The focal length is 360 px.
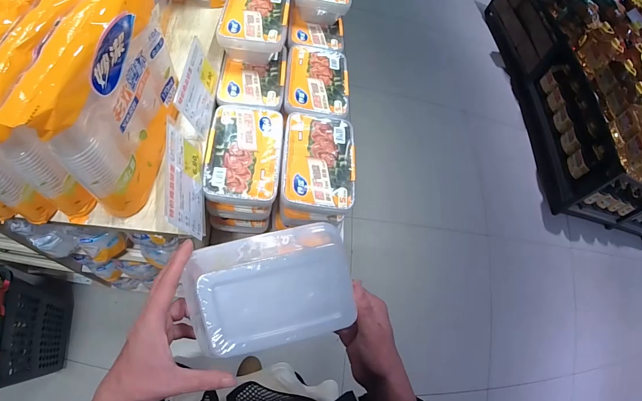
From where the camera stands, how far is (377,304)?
1.249ft

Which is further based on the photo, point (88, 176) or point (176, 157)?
point (176, 157)

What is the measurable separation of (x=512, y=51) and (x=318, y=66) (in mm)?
2564

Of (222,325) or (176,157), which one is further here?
(176,157)

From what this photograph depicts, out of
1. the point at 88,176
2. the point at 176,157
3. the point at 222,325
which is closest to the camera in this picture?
the point at 222,325

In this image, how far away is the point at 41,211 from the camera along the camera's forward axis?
0.412 metres

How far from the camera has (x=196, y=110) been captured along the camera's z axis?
52.0 centimetres

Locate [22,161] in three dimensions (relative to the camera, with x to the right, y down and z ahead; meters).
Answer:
(-0.351, -0.057, 0.316)

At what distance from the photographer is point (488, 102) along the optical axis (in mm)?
2174

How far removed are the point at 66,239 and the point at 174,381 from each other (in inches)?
21.30

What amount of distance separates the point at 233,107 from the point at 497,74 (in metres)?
2.432

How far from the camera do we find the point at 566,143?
1908mm

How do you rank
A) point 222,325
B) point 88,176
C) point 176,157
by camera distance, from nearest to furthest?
point 222,325 < point 88,176 < point 176,157

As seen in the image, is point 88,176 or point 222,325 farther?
point 88,176

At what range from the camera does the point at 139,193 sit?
0.459 meters

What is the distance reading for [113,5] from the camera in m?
0.315

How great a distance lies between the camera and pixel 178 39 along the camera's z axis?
621mm

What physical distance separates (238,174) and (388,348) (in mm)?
338

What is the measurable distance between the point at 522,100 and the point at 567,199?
80.7 cm

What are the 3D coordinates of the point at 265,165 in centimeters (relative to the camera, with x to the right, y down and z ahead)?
(-8.6, -5.6, 55.6)

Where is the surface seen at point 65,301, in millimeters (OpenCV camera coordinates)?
(-958, 379, 1060)

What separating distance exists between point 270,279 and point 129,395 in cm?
17.0

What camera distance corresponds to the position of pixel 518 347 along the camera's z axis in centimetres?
180.7
